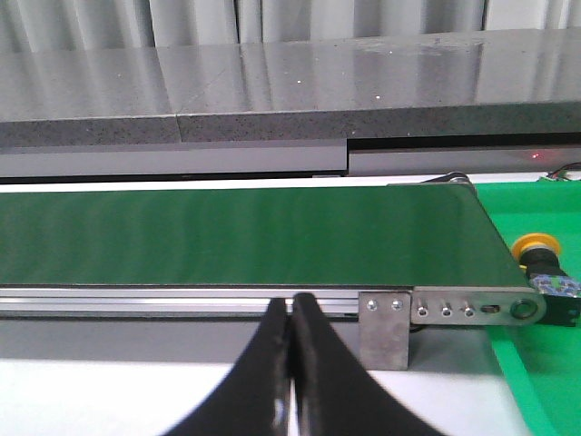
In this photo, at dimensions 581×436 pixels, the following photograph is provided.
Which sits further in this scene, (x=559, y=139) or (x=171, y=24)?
(x=171, y=24)

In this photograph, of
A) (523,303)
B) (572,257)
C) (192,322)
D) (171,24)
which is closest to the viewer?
(523,303)

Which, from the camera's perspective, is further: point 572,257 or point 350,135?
point 350,135

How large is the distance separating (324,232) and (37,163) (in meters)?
0.497

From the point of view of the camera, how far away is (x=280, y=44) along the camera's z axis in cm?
107.5

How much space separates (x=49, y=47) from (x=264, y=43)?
2.017ft

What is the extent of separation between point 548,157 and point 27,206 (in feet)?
1.996

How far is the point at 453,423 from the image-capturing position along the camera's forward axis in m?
0.283

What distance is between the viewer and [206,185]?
0.626 metres

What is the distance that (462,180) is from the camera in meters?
0.426

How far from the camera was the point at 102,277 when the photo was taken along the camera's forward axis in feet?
1.055

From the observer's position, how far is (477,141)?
1.934 ft

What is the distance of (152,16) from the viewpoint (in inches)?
46.35

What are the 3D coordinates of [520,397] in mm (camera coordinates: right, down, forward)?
(133, 109, 258)

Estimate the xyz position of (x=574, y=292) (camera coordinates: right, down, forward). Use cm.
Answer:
(21.4, 6.3, 33.6)

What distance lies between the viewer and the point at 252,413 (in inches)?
2.59

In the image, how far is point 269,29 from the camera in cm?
115.3

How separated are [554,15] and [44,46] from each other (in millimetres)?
1306

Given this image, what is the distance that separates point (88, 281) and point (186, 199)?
127 mm

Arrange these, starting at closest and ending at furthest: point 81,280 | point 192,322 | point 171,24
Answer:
point 81,280, point 192,322, point 171,24

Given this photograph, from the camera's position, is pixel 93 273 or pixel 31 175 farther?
pixel 31 175

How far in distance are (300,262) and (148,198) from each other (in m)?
0.183

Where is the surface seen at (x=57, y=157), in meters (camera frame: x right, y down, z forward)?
(-0.329, -0.071, 0.645)
